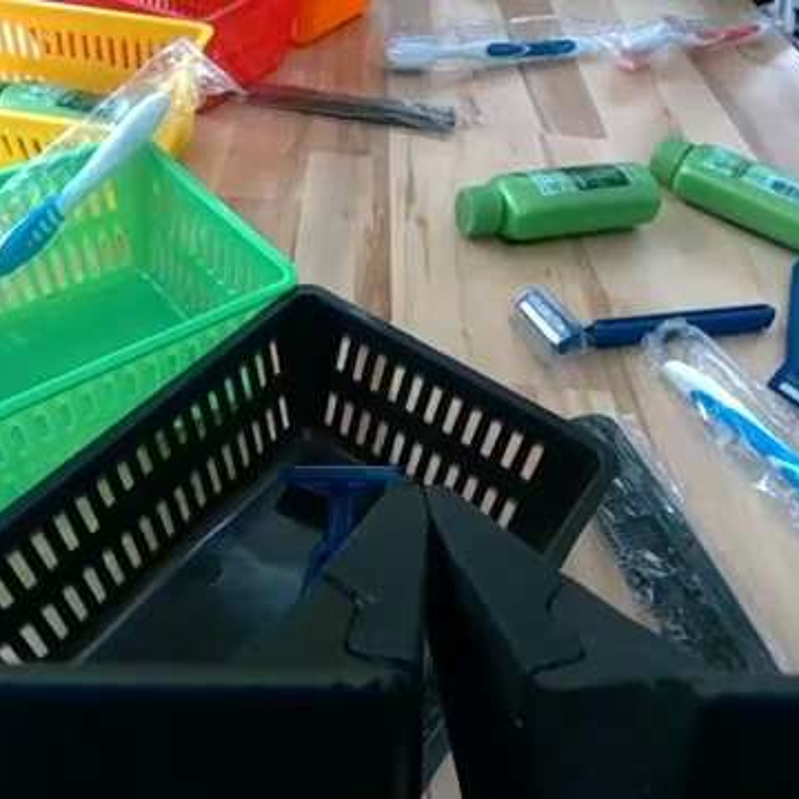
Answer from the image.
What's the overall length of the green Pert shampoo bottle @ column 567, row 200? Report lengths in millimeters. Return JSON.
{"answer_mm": 101}
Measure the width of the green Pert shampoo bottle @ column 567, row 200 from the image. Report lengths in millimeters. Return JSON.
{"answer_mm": 32}
